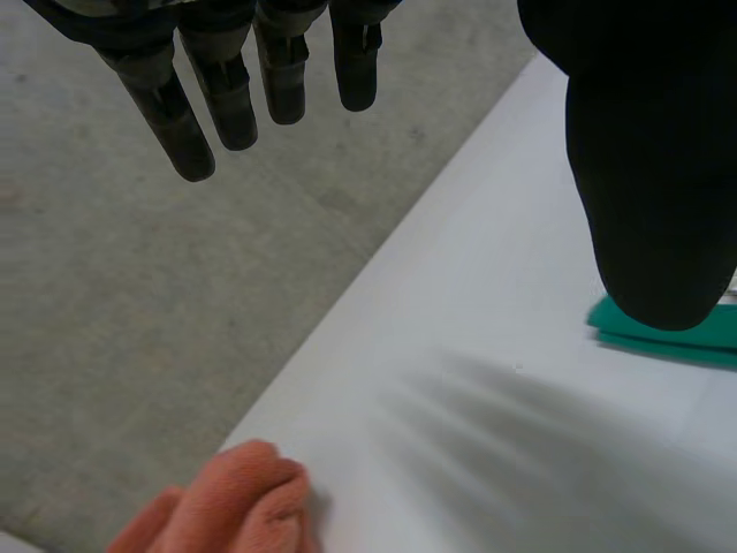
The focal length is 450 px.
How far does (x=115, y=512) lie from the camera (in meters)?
0.599

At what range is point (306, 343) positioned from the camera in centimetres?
67.0

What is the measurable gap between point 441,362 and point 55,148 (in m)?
0.544

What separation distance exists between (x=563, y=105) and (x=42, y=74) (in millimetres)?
639

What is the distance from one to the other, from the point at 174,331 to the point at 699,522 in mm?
598

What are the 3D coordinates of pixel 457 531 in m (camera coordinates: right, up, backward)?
(0.046, -0.133, -0.237)

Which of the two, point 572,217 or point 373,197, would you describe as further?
point 373,197

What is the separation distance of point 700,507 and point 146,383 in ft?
2.016

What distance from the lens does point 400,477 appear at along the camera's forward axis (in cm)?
30.1

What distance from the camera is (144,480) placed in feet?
2.002

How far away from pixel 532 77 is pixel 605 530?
719 mm

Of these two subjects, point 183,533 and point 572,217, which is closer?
point 183,533

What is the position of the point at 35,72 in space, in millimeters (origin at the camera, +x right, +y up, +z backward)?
(-410, 256, -550)

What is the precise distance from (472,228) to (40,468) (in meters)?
0.607

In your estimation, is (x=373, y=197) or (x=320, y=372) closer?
(x=320, y=372)

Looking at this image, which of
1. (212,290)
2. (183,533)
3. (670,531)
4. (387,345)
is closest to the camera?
(670,531)

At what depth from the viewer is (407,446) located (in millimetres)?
317

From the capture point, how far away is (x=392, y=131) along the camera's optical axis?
728 mm

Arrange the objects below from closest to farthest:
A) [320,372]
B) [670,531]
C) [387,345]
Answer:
[670,531]
[387,345]
[320,372]

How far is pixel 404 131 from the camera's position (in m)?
0.737

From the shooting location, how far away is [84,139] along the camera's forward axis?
571 millimetres

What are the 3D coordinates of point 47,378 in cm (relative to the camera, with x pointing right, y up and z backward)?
(-40.6, -12.4, -56.5)

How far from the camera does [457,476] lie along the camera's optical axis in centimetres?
26.3
